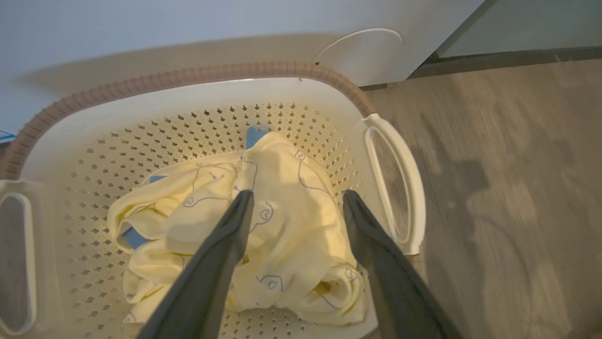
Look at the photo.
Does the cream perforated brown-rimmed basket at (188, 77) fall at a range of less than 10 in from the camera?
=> yep
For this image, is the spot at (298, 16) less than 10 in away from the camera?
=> yep
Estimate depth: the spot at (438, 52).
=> 11.9 in
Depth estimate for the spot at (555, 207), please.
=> 16.0 in
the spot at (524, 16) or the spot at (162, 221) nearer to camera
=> the spot at (162, 221)
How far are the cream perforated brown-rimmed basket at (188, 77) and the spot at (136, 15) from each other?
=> 2.2 in
